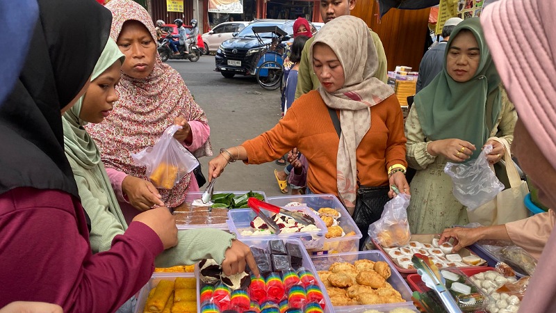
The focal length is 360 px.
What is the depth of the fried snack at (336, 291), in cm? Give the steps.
Edge pixels: (327, 292), (345, 290)
Real span ≈ 8.1 cm
Span in pixels = √((345 - 327)² + (292 - 290)²) = 18 px
Distance = focal length · real span / span in pixels = 360 · 8.1 / 18 = 162.0 cm
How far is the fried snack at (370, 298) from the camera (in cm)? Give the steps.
Edge pixels: (357, 299), (383, 299)
Real span ≈ 10.7 cm
Span in pixels = 383 - 357 = 26 px
Distance = focal length · real span / span in pixels = 360 · 10.7 / 26 = 148.2 cm
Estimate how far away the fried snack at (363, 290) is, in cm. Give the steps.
Edge pixels: (346, 294), (374, 290)
Real span ≈ 12.2 cm
Span in pixels = √((374 - 346)² + (294 - 290)²) = 28 px
Distance = focal length · real span / span in pixels = 360 · 12.2 / 28 = 156.9 cm
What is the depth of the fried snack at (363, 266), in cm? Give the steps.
Edge pixels: (354, 265), (374, 262)
Real span ≈ 10.1 cm
Span in pixels = √((374 - 354)² + (265 - 262)²) = 20 px
Distance = focal length · real span / span in pixels = 360 · 10.1 / 20 = 181.8 cm
